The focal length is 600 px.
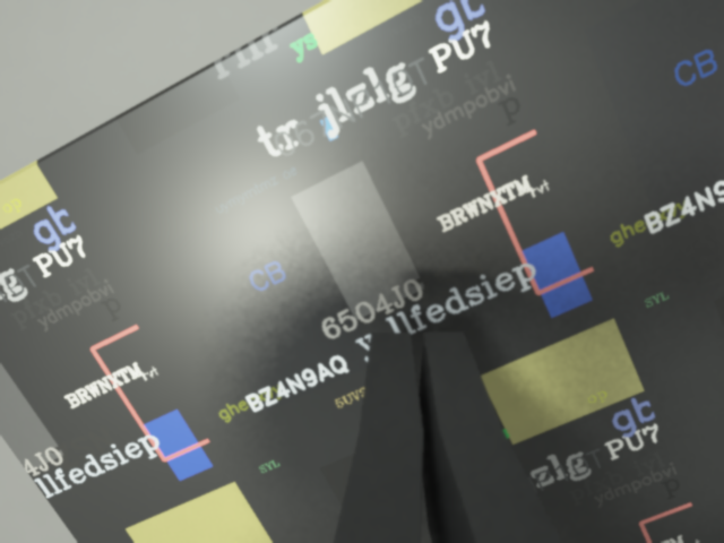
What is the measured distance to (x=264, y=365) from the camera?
0.118m

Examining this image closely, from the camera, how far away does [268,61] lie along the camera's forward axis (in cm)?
10.3

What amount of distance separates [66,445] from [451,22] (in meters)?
0.113

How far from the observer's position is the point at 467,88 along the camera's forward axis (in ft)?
0.339

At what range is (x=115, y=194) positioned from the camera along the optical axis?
0.363 ft

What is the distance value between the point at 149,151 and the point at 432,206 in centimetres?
5.2

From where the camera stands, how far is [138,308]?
11.6 centimetres

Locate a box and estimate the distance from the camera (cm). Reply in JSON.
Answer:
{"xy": [363, 217], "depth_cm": 11.0}

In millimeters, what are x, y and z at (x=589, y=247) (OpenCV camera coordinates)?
(42, -4, 110)

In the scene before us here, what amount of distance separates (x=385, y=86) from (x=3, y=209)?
0.245ft

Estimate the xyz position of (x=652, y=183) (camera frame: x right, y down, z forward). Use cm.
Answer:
(5.2, -1.6, 10.6)

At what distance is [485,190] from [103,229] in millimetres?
72

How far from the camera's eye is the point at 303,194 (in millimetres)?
109

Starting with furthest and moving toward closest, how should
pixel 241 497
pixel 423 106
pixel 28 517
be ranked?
pixel 28 517, pixel 241 497, pixel 423 106

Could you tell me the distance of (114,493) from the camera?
127 mm

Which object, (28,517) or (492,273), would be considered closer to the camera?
(492,273)

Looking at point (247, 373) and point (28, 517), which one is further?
point (28, 517)

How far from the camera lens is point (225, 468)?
0.410 ft
